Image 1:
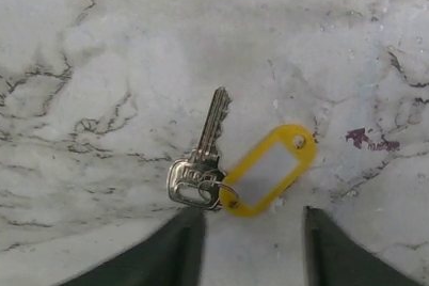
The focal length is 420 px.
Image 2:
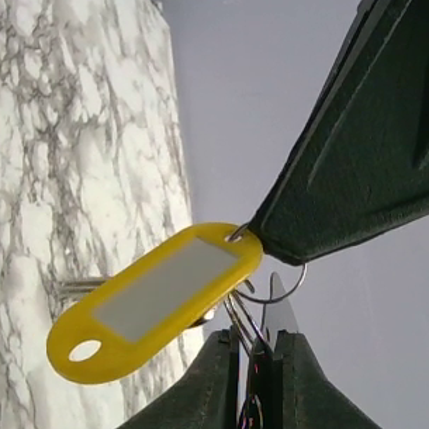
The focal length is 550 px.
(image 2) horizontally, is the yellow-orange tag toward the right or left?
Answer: Left.
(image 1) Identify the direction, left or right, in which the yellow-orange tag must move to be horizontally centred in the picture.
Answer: Left.
